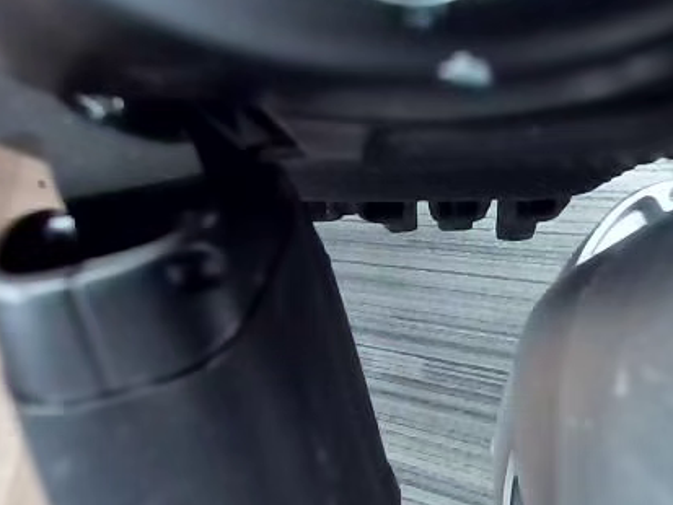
### farther from camera: point (x=447, y=481) or point (x=72, y=466)?
Probably point (x=447, y=481).

### Is the distance from the camera to point (x=305, y=331) greater than the distance to point (x=466, y=398)? Return a boolean.
False

### For this image, determine the depth of point (x=468, y=352). Measure in centimetres.
63.1 centimeters from the camera.

### Report the depth value at point (x=421, y=93). Measure in centimetres.
Around 4.4 centimeters.

### Point (x=398, y=93) and point (x=421, y=93): distance (centimetres)?
Estimated: 0.2 centimeters.

### How far does point (x=398, y=93) lie from the point of view of this shot (centimetres)?
Maybe 4.4 centimeters.

### Find the distance between point (x=447, y=481) and point (x=468, y=352). Measure in centimetres.
Around 17.1 centimeters.

